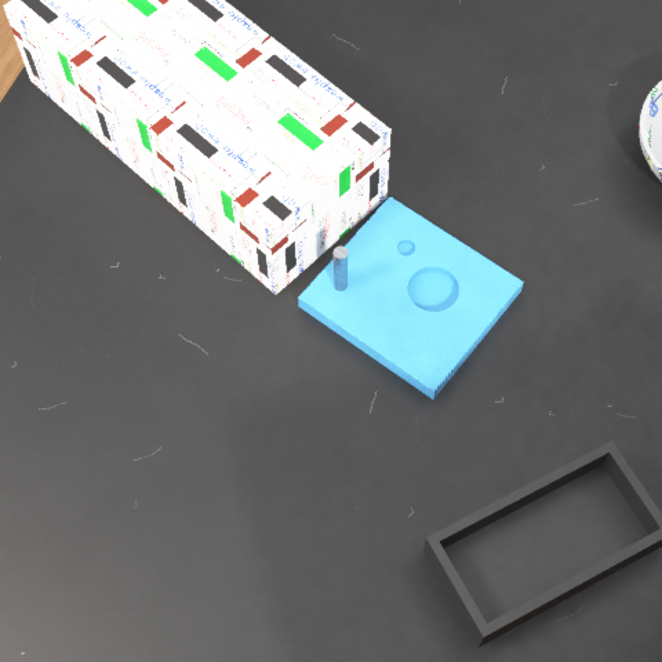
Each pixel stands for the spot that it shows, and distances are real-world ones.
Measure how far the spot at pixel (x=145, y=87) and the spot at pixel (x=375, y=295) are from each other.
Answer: roughly 0.167 meters
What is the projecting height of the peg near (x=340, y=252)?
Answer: roughly 0.035 meters
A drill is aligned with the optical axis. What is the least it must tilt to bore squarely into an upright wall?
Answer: roughly 63°
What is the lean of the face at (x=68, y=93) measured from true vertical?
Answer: roughly 0°
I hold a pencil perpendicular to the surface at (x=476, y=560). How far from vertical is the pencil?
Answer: roughly 0°
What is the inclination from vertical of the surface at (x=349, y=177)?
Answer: roughly 0°
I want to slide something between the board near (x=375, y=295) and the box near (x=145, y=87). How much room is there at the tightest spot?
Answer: roughly 0.005 meters
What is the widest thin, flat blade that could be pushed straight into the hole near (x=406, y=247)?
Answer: roughly 0.010 meters
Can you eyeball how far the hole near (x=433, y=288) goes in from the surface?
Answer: roughly 0.006 meters
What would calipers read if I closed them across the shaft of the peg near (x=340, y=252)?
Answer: roughly 0.008 meters
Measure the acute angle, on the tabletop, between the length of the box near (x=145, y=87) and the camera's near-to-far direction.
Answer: roughly 45°
